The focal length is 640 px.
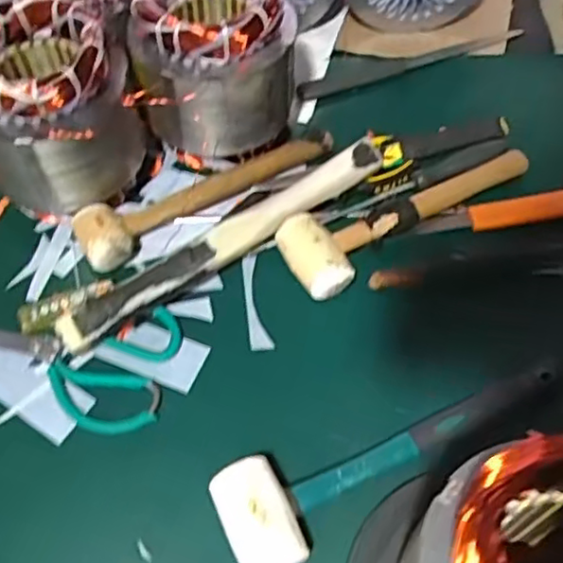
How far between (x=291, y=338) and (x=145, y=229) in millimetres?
172

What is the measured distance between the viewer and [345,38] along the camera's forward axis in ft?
2.575

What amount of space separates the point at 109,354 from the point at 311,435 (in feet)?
0.604

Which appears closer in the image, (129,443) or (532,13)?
(129,443)

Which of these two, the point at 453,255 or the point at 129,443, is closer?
the point at 129,443

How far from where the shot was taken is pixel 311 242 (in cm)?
55.2

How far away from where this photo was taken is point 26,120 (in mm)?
509

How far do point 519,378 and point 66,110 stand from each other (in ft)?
1.386

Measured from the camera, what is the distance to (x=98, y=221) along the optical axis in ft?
1.858

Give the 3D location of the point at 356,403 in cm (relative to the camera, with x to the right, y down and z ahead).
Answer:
(6.1, 10.0, 52.5)

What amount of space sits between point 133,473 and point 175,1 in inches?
16.63

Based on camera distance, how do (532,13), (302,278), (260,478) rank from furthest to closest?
(532,13), (302,278), (260,478)

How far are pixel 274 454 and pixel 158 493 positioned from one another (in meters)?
0.094

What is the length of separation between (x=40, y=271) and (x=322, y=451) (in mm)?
306

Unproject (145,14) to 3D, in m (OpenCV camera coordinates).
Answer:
(-0.114, -0.222, 0.537)

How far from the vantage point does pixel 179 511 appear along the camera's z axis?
474mm

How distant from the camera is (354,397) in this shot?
0.527 m

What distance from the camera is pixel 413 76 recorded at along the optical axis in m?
0.716

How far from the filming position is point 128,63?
22.07 inches

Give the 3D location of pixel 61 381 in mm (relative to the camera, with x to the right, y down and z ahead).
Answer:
(-182, 83, 524)

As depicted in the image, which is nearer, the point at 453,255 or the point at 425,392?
the point at 425,392

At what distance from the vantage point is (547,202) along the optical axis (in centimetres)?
60.4

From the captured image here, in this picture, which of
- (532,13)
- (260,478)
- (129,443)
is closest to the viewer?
(260,478)
